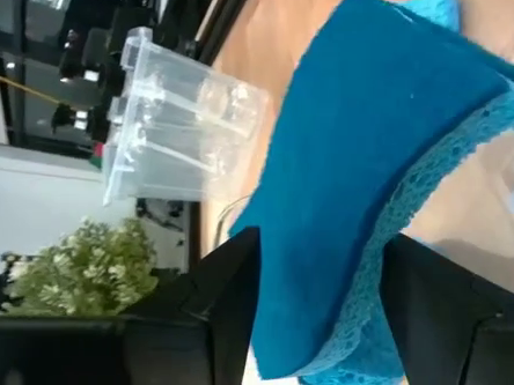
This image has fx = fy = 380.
Estimate the camera's range to the plant.
about 14.2 inches
is the plant on the gripper's right side
Answer yes or no.
no
Which one, up or down in the camera frame, makes the tool point straight at the plant?
down
